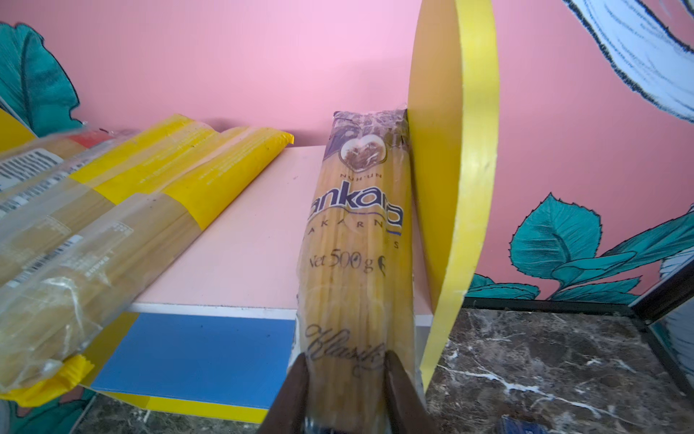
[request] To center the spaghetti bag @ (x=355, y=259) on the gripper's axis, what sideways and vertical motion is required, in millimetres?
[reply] right: 6 millimetres and up: 27 millimetres
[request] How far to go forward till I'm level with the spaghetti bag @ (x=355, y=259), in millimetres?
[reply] 27 millimetres
